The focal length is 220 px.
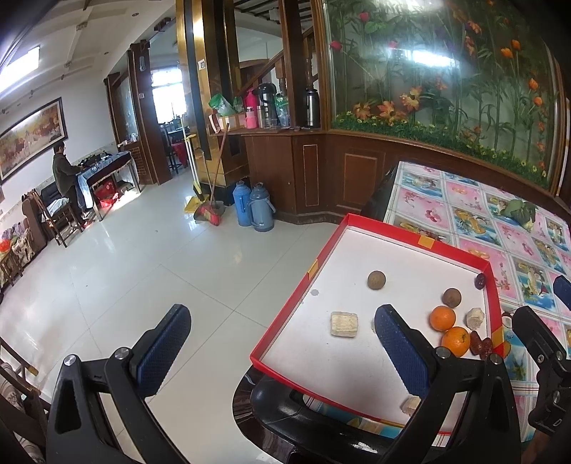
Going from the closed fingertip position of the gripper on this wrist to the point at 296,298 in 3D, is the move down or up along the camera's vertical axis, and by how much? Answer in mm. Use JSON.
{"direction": "down", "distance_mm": 27}

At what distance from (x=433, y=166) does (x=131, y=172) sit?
12.758 feet

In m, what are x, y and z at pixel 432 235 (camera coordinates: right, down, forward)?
(0.281, -0.011, 0.345)

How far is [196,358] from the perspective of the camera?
3.091 feet

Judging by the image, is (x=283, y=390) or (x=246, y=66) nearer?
(x=283, y=390)

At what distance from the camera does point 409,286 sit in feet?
0.817

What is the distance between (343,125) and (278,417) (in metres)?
1.566

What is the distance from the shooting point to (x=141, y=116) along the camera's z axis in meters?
2.406

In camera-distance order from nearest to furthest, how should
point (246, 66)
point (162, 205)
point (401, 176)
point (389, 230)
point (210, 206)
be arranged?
point (389, 230), point (401, 176), point (210, 206), point (162, 205), point (246, 66)

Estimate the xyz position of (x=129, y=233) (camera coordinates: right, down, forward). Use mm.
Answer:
(-1686, -92, 1989)

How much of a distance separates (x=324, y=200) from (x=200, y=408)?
1.603 m

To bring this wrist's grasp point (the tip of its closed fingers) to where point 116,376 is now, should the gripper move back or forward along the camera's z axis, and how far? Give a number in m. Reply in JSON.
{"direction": "back", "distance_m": 0.085}

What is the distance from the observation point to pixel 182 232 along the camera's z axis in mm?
1873

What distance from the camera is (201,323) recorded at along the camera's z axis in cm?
111.1

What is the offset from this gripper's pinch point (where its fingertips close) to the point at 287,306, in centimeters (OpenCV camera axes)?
(0.5, 3.0, 8.5)

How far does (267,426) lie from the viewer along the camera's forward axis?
0.147m

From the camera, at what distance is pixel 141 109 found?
2346 mm

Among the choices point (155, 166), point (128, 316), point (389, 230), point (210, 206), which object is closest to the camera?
point (389, 230)

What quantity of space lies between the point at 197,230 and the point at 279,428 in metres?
1.904

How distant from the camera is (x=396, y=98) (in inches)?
40.31

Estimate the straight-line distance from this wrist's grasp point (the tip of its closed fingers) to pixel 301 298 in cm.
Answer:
11.7

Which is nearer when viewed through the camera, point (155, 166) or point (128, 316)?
point (128, 316)

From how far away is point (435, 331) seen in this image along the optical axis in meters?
0.191

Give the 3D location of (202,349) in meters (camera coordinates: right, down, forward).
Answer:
(-0.416, 0.554, 0.985)

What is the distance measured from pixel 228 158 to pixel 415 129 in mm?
1614

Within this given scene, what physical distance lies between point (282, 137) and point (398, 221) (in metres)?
1.231

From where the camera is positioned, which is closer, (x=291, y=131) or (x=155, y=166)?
(x=291, y=131)
